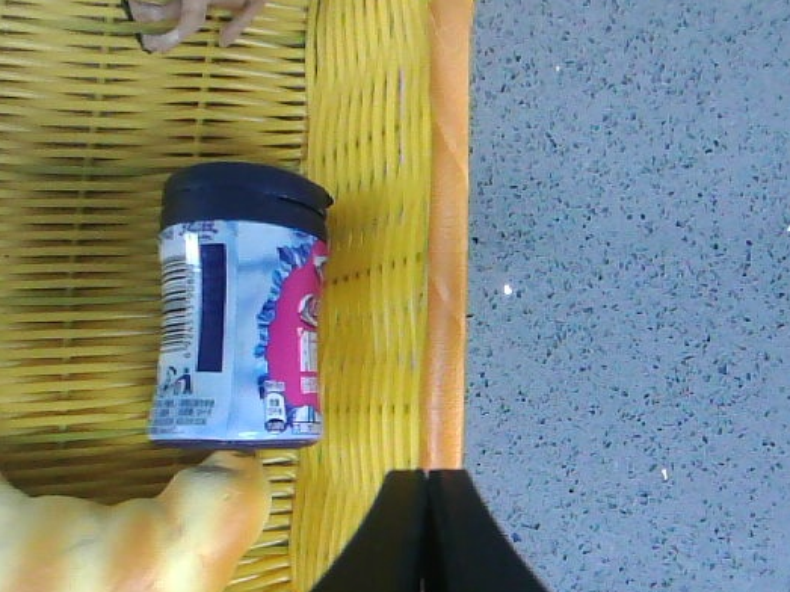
The width across the jar seen at (239, 322) works out to 4.3 cm.
Along its longest axis, the jar seen at (239, 322) measures 7.9 cm.
The range from the camera to the jar seen at (239, 322) is 20.4 cm.
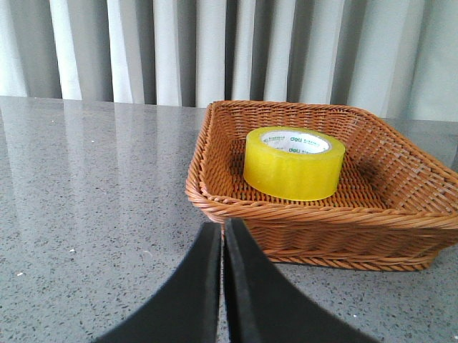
The width across the tape seen at (293, 163) works out to 10.5 cm.
The range from the camera to the tape seen at (293, 163) is 35.4 cm.
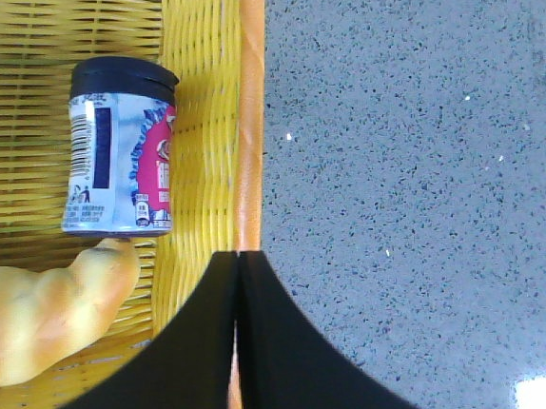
The width across the dark-lidded can seen at (123, 158) works out to 4.3 cm.
The range from the camera to the croissant seen at (14, 316) is 19.4 cm.
